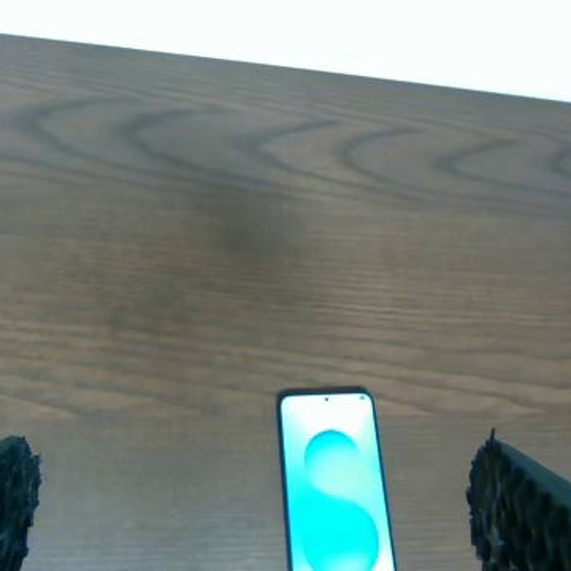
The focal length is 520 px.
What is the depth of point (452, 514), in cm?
38.8
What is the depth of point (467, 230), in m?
0.496
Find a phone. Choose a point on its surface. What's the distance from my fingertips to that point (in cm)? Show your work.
Where the fingertips would meet: at (254, 468), depth: about 9.5 cm
Phone: at (330, 454), depth: about 38.2 cm
Forward = object depth - fingertip depth = 38.2 - 9.5 = 28.7 cm
Right of the fingertips: about 5.4 cm
Down from the fingertips: about 9.1 cm
Total distance = sqrt(forward^2 + right^2 + down^2) = sqrt(28.7^2 + 5.4^2 + 9.1^2) = 30.6 cm
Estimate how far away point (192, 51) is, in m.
0.513
